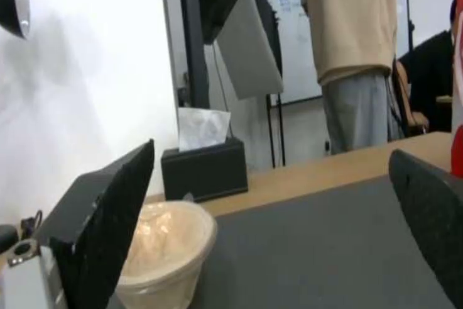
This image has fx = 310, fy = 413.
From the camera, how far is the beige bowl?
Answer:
45.5 cm
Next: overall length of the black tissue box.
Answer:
19.6 cm
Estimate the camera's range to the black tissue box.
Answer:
72.8 cm
